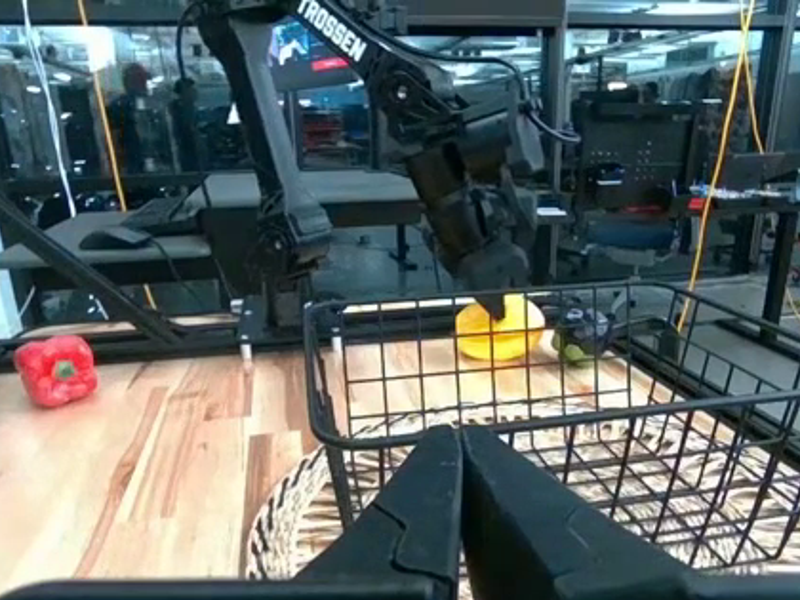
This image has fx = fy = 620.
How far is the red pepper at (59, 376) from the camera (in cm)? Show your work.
True size ~ 6.5 cm
Edges: (47, 339), (68, 402)
Size in pixels = sqrt((68 - 47)**2 + (402 - 339)**2) = 66 px
Distance = focal length * true size / size in pixels = 620 * 6.5 / 66 = 61.1 cm
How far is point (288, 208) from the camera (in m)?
0.697
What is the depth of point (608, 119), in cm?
233.6
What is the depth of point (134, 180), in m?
3.550
